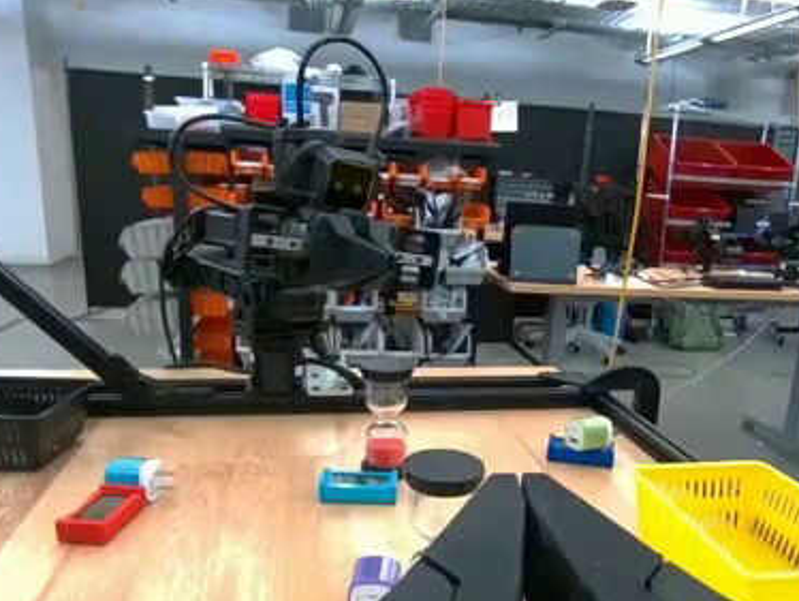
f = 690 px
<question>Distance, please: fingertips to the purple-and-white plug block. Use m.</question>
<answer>0.318 metres, roughly.</answer>
